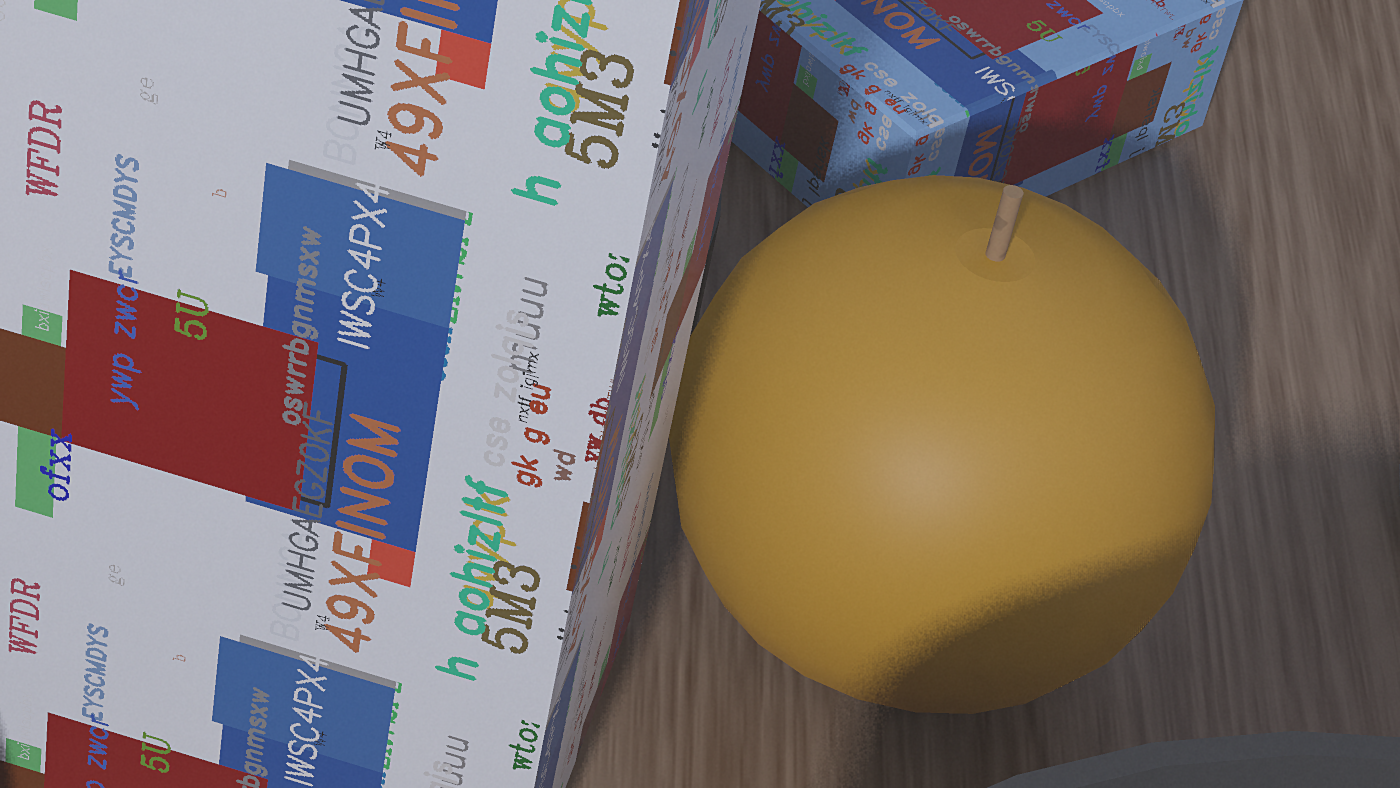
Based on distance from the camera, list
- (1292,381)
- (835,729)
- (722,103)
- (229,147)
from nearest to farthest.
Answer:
(229,147)
(722,103)
(835,729)
(1292,381)

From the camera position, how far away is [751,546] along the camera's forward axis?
429 millimetres

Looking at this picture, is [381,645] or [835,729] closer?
[381,645]

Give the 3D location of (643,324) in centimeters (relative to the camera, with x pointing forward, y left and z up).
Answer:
(37.0, 0.6, 0.7)

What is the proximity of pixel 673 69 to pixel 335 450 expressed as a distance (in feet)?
0.22

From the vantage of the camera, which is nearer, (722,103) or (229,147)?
(229,147)

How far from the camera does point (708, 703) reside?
455 mm

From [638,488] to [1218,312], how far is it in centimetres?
14.3

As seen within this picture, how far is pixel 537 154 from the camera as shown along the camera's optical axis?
0.34 metres

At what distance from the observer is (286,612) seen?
39.0cm

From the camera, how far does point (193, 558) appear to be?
38.8 centimetres

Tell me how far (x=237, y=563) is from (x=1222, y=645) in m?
0.15

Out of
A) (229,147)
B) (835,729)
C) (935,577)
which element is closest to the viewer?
(229,147)

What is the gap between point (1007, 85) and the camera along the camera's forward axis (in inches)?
20.45

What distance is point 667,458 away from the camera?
0.49 meters

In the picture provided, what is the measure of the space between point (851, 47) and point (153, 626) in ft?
0.55

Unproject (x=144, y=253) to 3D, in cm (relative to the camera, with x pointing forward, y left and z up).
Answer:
(36.1, 5.8, 1.5)

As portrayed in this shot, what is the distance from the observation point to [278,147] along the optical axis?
13.67 inches

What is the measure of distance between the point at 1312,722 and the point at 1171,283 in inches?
3.52

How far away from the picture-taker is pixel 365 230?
35.1 cm

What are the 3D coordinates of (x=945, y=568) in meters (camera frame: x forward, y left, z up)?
(0.419, -0.030, -0.021)

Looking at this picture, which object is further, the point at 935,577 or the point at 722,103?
the point at 935,577

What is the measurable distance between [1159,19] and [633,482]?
0.540ft
